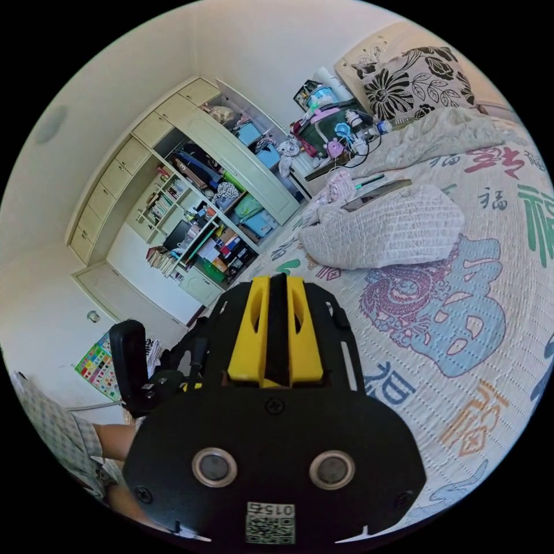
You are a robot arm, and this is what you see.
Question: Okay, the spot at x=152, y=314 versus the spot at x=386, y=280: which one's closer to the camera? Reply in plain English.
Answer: Weighing the spot at x=152, y=314 against the spot at x=386, y=280 for camera distance, the nearer is the spot at x=386, y=280.

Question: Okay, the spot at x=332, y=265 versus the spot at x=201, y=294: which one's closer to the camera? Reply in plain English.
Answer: Weighing the spot at x=332, y=265 against the spot at x=201, y=294 for camera distance, the nearer is the spot at x=332, y=265.

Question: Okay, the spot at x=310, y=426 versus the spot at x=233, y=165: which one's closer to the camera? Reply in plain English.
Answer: Weighing the spot at x=310, y=426 against the spot at x=233, y=165 for camera distance, the nearer is the spot at x=310, y=426.

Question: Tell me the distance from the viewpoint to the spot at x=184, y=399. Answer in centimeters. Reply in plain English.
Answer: The z-distance from the camera to the spot at x=184, y=399 is 4.4 cm.

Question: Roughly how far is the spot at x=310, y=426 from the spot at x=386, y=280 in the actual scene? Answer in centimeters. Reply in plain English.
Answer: The vector from the spot at x=310, y=426 to the spot at x=386, y=280 has a length of 18.5 cm.

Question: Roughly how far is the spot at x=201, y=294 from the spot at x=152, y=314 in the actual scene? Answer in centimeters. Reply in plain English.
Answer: In the real scene, the spot at x=201, y=294 and the spot at x=152, y=314 are separated by 104.1 cm, point to point.

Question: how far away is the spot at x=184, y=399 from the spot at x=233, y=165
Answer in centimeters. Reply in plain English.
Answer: The Euclidean distance from the spot at x=233, y=165 to the spot at x=184, y=399 measures 207.8 cm.

